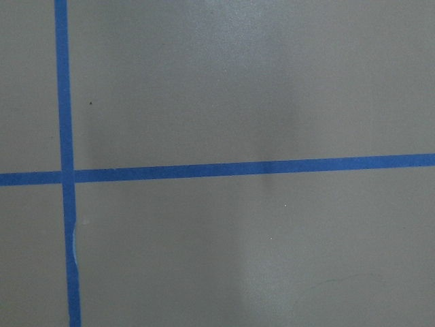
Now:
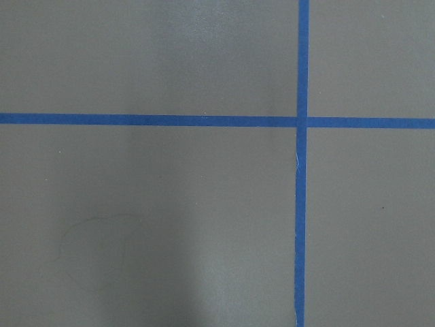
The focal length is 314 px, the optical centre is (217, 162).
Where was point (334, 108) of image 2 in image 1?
out of view
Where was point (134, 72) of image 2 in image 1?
[361, 105]
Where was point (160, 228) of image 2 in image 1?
[396, 285]
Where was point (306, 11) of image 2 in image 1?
out of view
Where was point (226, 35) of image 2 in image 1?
out of view
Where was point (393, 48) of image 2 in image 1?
out of view
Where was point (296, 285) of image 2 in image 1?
out of view
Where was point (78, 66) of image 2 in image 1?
[295, 102]
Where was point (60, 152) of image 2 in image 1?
[279, 204]
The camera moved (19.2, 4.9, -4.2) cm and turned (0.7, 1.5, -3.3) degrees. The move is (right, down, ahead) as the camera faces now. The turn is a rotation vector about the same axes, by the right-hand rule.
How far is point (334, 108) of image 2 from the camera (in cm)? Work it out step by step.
In image 1: out of view, so can't triangulate
Depth by eye ≈ 30.8 cm
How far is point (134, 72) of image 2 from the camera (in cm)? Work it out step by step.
In image 1: (361, 105)
Lens distortion: small
With the camera's turn undone = (361, 105) rotated by (-0.7, -1.5, 3.3) degrees = (354, 118)
Parallax in x = 354 - 134 = 220 px
Pixels from centre = 354 - 217 = 137 px
Depth = (focal length * move right - pixels from centre * move ahead) / parallax = (314 * 19.2 - 137 * (-4.2)) / 220 = (6028.8 - (-575.4)) / 220 = 6604.2 / 220 = 30.0 cm
